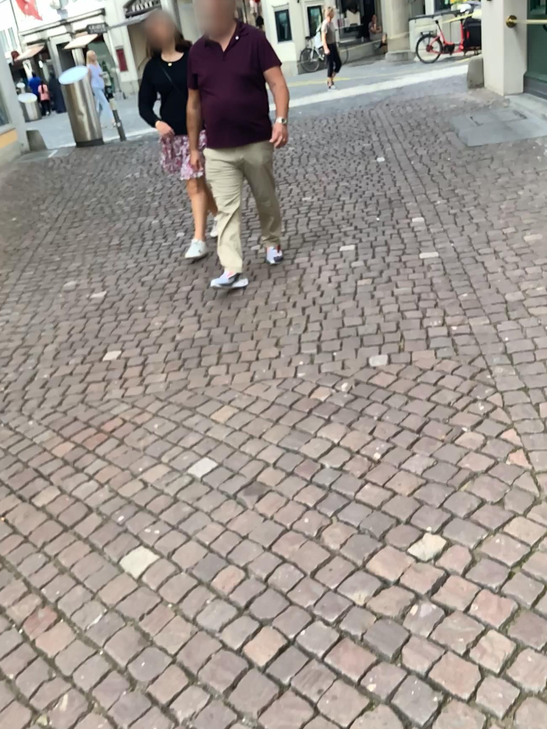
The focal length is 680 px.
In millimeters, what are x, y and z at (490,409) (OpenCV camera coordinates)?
(819, 170, 2541)

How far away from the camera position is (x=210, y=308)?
4.02 meters

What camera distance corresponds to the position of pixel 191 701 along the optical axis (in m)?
1.68

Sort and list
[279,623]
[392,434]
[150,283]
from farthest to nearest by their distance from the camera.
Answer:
[150,283] > [392,434] > [279,623]

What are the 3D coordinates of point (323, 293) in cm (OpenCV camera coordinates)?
(29, -41, 387)

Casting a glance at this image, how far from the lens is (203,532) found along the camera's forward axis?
2.24 metres

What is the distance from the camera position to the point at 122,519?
94.2 inches

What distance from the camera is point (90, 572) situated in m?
2.18

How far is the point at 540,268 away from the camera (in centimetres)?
360

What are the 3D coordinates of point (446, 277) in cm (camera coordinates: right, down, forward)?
(97, -49, 378)

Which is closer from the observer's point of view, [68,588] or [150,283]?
[68,588]

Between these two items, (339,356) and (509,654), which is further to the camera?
(339,356)

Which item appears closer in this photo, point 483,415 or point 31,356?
point 483,415

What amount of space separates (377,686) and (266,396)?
4.94 feet

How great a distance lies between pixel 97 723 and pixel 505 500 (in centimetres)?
131

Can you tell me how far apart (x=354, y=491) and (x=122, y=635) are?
0.86 meters

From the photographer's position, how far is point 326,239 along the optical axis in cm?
461

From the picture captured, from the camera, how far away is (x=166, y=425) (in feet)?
9.55

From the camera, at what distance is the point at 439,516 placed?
207 centimetres

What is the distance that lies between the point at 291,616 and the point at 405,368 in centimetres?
138

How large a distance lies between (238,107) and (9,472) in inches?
98.0

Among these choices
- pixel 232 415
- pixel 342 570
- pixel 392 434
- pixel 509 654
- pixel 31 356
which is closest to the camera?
pixel 509 654

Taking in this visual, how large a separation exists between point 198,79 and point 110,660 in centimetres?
352
